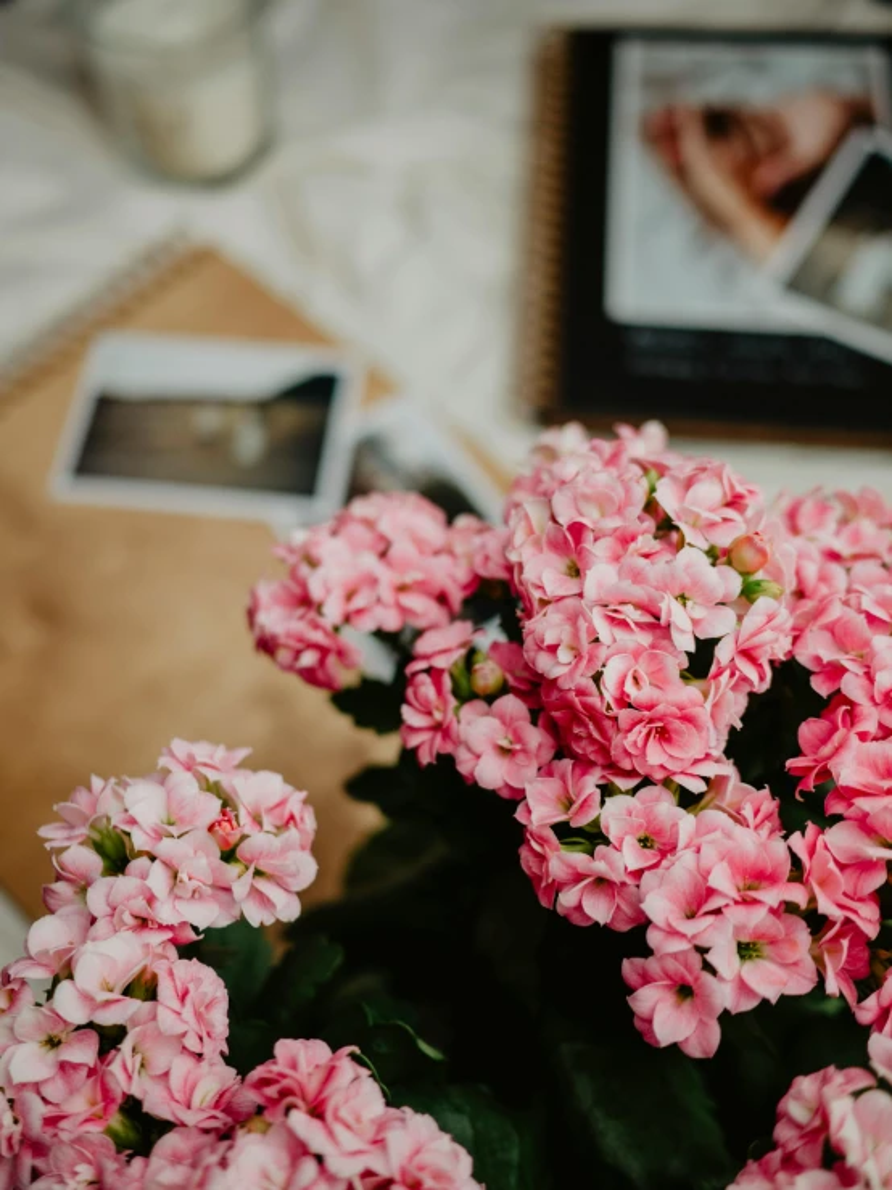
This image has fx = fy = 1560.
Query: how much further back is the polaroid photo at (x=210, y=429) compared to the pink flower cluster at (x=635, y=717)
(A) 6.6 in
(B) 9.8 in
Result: B
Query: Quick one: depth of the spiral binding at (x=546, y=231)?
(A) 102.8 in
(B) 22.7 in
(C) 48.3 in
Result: B
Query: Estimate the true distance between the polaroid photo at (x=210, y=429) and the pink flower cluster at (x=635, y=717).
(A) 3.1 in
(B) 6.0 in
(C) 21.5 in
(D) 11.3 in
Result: D
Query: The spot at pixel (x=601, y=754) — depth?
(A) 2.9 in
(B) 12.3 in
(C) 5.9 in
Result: B
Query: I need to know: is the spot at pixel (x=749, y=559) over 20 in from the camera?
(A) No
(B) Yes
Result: A
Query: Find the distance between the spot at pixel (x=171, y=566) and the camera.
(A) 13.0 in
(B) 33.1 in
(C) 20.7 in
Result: C
